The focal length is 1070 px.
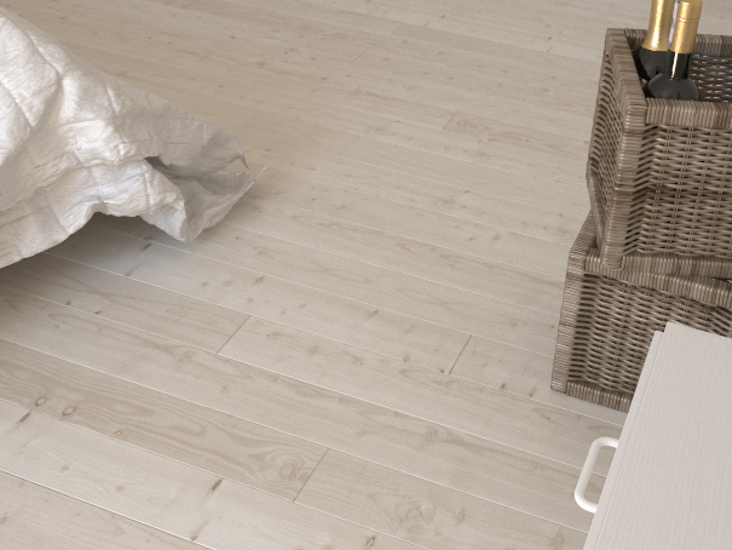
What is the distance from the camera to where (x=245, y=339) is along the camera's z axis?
182cm

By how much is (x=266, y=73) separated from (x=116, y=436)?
1.26 meters

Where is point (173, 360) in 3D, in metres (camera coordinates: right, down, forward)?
(-0.30, 0.13, 1.77)

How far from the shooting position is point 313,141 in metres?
2.38

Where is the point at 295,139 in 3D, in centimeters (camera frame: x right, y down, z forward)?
(-16, -30, 238)

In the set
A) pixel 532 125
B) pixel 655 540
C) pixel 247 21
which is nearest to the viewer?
pixel 655 540

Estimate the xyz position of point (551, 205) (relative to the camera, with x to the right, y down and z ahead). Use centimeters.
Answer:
(38, -14, 218)

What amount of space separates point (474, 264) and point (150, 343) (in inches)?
23.6

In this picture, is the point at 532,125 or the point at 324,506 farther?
the point at 532,125

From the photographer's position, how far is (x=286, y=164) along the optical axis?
2291 millimetres

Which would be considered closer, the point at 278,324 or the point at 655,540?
the point at 655,540

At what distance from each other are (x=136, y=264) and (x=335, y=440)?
0.57 meters

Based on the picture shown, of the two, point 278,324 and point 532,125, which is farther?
point 532,125

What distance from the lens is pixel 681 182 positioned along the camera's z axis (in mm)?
1450

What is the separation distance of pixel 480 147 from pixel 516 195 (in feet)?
0.70

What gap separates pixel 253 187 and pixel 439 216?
15.3 inches

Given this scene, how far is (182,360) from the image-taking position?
1.77 m

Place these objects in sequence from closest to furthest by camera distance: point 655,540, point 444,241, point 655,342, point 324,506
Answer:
point 655,540, point 655,342, point 324,506, point 444,241

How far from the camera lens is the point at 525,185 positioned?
2242 mm

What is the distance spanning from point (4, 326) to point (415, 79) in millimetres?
1228

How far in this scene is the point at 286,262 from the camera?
6.55 feet

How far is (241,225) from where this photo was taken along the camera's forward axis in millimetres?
2091

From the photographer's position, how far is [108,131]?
5.85ft
